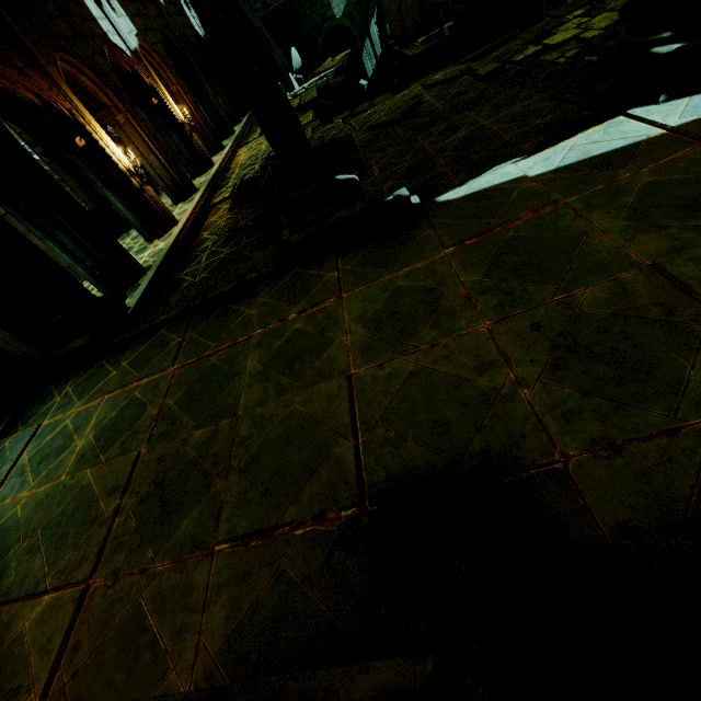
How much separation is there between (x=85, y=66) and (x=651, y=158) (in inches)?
551

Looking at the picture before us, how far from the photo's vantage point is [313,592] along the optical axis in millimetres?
1916

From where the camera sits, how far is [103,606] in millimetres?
2420

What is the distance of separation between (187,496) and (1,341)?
14.3ft

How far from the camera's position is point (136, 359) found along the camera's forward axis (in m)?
4.65

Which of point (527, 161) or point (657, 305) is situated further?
point (527, 161)

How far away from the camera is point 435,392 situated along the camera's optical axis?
2.42 m

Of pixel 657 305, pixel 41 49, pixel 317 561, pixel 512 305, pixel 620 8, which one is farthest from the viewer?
pixel 41 49

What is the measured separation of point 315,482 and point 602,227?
2920 millimetres

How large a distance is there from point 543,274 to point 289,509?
2521mm

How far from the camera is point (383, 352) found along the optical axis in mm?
2883

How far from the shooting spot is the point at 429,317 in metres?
2.92

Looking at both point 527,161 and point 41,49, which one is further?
point 41,49

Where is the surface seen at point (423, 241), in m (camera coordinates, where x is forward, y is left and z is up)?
(3.70, -0.77, 1.15)

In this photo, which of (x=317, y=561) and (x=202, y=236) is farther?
(x=202, y=236)

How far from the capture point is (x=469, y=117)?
7.51m

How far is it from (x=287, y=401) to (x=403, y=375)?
100 cm

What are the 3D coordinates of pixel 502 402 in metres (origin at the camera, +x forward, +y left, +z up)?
(2.17, -0.94, -0.32)

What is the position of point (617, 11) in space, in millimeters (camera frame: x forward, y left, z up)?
(8141, -6195, 7874)

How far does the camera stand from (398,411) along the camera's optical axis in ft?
8.04

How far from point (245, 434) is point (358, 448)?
104 cm

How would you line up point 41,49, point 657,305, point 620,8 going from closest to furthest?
point 657,305
point 620,8
point 41,49

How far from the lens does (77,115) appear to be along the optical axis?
29.1 ft
